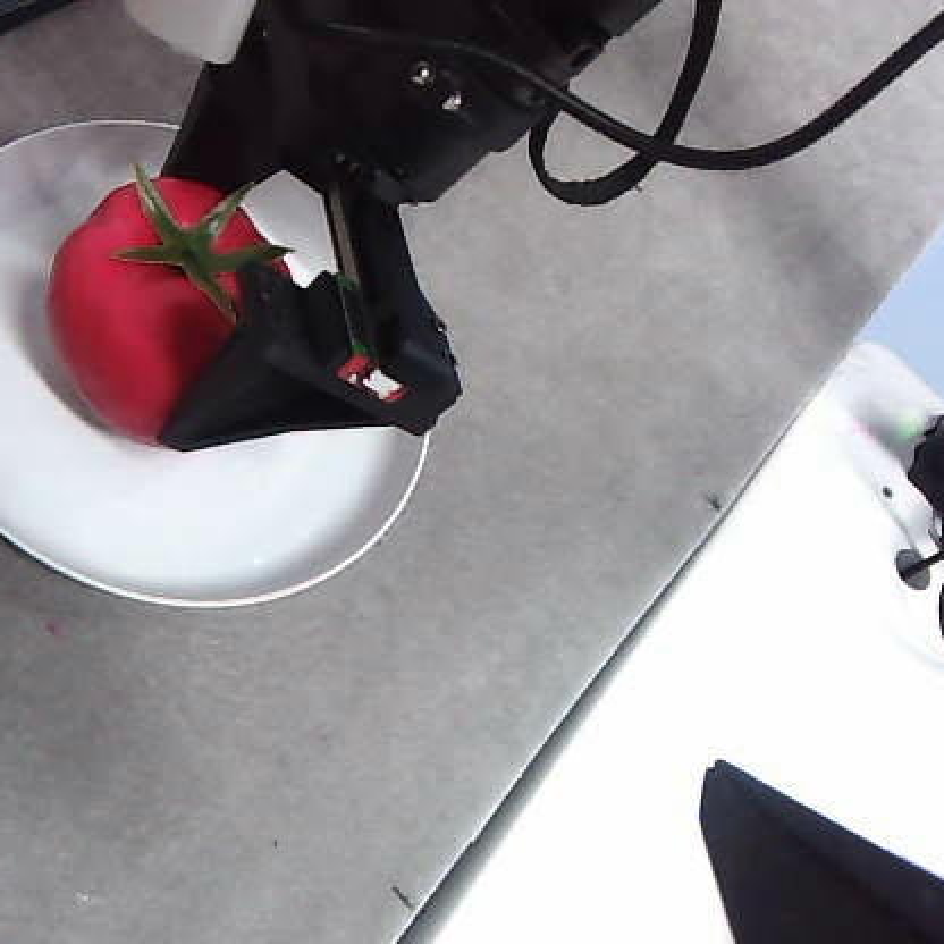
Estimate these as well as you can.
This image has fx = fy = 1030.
(1) If a marble started at the plate seen at (39, 454) and rolled straight toward the right edge of the photo, would it cross the photo's centre line?
a. yes b. no
Solution: a.
(2) If the camera pans left, will the tomato seen at (114, 307) drift toward the middle of the frame?
a. yes b. no
Solution: a.
